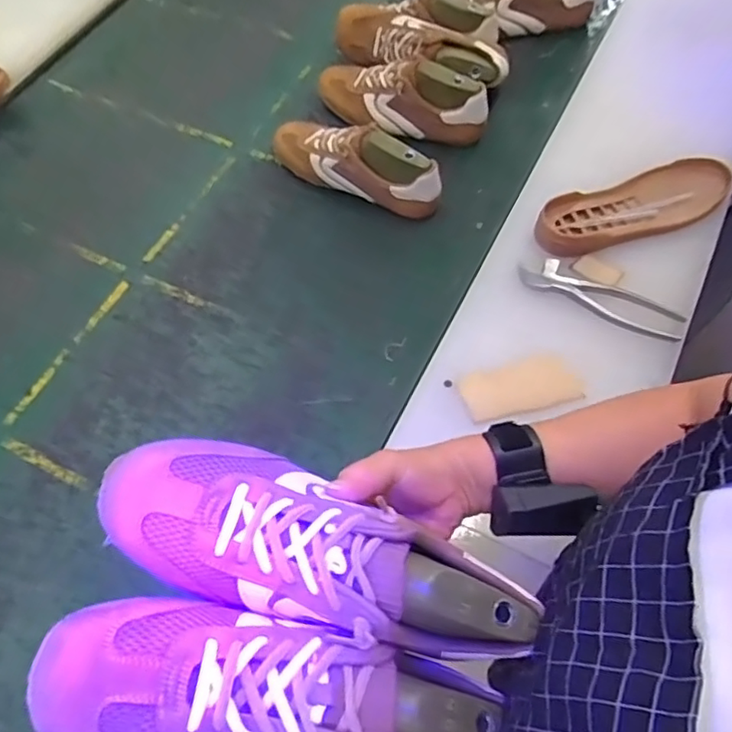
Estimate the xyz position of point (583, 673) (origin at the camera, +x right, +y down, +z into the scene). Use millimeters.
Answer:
(99, 140, 277)

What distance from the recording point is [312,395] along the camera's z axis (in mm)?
740

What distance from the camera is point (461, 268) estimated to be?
32.64 inches

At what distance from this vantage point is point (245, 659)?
1.019 ft

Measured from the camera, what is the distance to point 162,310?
32.28 inches

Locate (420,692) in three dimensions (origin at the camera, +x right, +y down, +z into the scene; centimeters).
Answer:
(3.0, 17.8, 33.0)

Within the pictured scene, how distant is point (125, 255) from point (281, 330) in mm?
271

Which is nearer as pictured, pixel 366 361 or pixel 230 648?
pixel 230 648

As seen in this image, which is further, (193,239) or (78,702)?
(193,239)

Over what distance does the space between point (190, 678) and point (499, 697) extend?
191mm

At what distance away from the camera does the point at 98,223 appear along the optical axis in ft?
2.965

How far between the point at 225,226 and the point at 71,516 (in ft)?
1.448

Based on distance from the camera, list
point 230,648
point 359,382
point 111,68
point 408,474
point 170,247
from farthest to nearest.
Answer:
point 111,68
point 170,247
point 359,382
point 408,474
point 230,648

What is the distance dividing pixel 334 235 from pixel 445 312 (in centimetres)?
19.9

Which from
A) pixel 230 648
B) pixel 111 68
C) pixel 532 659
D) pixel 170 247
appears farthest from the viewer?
pixel 111 68

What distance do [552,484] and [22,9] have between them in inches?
54.93

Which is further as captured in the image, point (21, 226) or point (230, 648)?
point (21, 226)

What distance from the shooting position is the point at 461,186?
2.966 feet

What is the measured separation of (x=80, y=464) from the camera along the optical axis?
2.346ft

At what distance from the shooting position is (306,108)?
98.7 cm

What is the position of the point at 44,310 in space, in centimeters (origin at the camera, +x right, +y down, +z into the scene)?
(-43.2, -7.4, 82.2)

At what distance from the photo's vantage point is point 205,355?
2.552ft

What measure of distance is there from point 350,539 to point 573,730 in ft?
0.457
